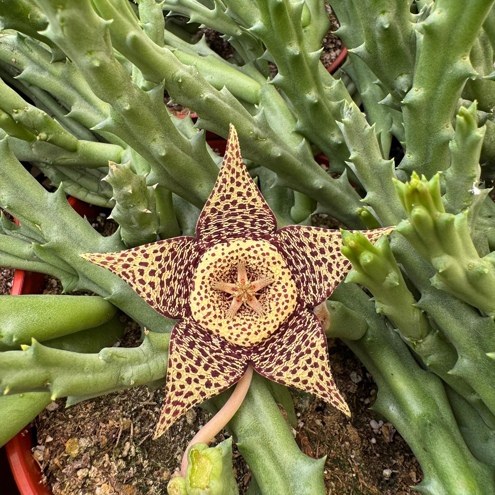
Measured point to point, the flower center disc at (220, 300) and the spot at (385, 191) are 4.8 centimetres apart.
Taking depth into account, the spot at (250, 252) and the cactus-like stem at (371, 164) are 3.6 centimetres apart.
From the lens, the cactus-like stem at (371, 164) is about 16.5 centimetres away.
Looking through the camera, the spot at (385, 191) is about 16.6 centimetres away.
